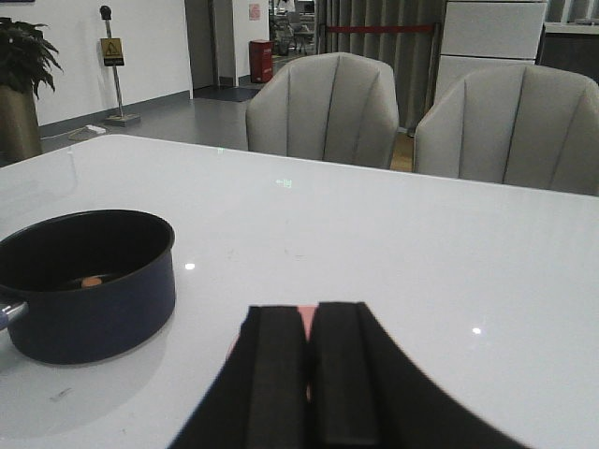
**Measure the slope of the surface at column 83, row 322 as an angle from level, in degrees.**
83

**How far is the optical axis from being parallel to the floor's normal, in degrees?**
64

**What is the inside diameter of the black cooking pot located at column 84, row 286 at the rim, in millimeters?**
161

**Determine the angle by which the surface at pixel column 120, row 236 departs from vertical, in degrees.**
2

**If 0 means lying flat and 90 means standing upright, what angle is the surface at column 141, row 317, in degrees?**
84

